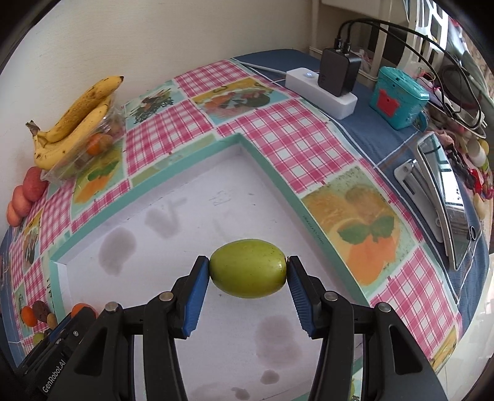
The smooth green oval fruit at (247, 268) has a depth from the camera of 106 mm.
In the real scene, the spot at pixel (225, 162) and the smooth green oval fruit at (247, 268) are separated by 120 mm, point to point.
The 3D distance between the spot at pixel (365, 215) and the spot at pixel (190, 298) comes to 168 mm.
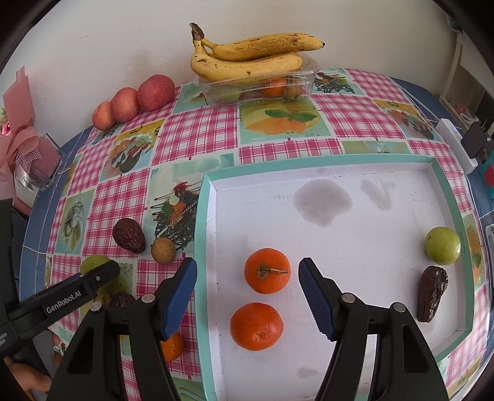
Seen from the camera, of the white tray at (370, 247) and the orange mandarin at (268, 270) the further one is the white tray.
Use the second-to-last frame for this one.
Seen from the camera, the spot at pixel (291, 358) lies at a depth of 114 mm.
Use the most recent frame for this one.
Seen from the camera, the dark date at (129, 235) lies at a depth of 168 mm.
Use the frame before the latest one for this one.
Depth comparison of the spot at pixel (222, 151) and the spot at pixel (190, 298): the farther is the spot at pixel (222, 151).
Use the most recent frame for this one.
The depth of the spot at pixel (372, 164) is 168 mm.
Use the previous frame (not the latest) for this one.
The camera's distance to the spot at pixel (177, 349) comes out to 123 mm.
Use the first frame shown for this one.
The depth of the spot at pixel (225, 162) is 190 mm.
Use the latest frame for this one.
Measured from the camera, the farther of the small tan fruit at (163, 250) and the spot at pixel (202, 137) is the spot at pixel (202, 137).
